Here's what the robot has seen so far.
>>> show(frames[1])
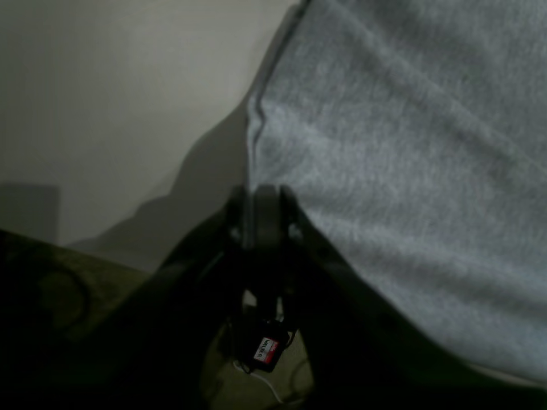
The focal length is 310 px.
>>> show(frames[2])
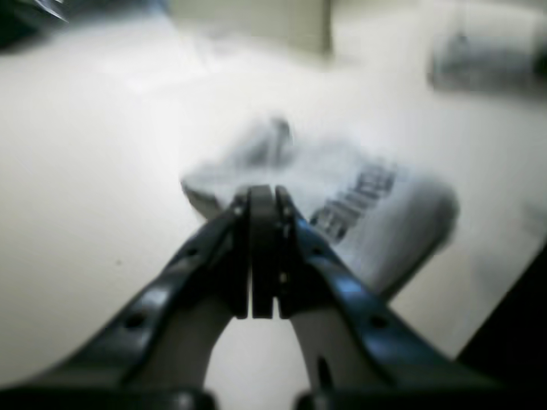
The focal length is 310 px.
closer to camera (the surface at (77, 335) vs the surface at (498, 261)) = surface at (77, 335)
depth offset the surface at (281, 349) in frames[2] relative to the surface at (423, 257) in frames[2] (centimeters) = -6
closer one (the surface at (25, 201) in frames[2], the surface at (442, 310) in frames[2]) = surface at (442, 310) in frames[2]
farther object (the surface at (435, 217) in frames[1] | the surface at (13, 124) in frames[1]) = surface at (435, 217) in frames[1]
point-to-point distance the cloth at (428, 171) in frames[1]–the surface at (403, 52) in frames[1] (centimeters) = 7
